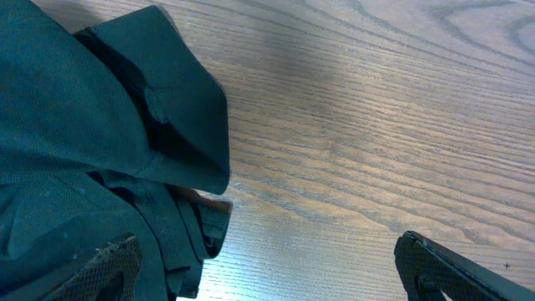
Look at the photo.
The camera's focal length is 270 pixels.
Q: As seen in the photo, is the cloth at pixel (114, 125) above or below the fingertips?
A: above
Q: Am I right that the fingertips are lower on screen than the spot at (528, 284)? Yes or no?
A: no
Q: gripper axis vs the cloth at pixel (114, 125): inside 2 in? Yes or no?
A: no
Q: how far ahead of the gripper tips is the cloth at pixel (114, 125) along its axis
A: around 11.8 cm
